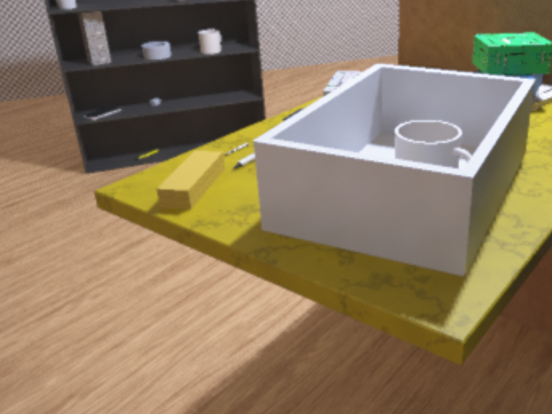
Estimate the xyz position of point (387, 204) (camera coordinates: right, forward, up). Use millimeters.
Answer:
(123, 643, 3)

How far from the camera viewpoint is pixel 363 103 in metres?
0.93

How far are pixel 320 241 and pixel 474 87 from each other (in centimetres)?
39.0

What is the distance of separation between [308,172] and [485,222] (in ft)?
0.72

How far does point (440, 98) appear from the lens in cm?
93.6

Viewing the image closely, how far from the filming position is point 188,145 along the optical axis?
2783mm

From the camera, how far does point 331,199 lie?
0.68 m

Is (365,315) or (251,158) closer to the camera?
(365,315)

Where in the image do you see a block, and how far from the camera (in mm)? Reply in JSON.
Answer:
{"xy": [191, 180], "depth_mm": 836}

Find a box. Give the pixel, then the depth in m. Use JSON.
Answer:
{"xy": [512, 53], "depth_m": 1.053}

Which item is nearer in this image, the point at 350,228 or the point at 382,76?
the point at 350,228

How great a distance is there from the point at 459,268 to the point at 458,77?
1.302 feet

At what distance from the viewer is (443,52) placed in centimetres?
135.3

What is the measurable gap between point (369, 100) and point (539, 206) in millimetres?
327

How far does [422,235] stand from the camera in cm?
63.6

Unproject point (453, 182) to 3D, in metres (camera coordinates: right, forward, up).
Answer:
(0.181, 0.589, 0.025)

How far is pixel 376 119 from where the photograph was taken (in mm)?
988

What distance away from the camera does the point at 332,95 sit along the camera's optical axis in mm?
840
